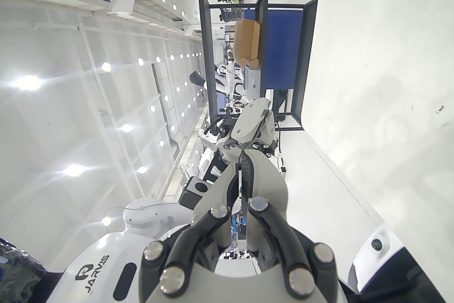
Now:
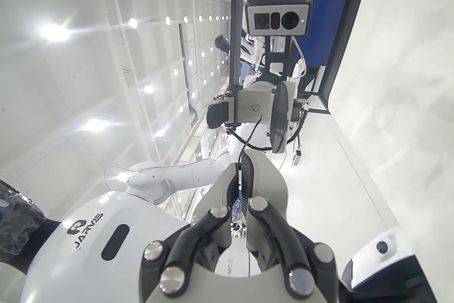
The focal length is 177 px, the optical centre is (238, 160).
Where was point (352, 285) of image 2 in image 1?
[359, 289]
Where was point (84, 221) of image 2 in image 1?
[91, 265]
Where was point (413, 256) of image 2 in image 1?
[404, 248]
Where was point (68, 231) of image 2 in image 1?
[76, 277]
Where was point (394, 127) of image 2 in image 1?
[359, 134]
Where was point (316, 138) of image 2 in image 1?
[295, 153]
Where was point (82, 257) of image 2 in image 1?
[95, 301]
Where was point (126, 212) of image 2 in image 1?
[131, 250]
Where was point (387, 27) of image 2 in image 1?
[337, 57]
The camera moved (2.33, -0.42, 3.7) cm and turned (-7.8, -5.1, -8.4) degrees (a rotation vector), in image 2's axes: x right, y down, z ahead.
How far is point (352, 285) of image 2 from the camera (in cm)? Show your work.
In image 1: (359, 289)
Lens distortion: too large to triangulate
Estimated depth ~ 79.2 cm
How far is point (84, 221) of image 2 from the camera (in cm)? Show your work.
In image 1: (91, 265)
Lens distortion: too large to triangulate
Estimated depth ~ 31.6 cm
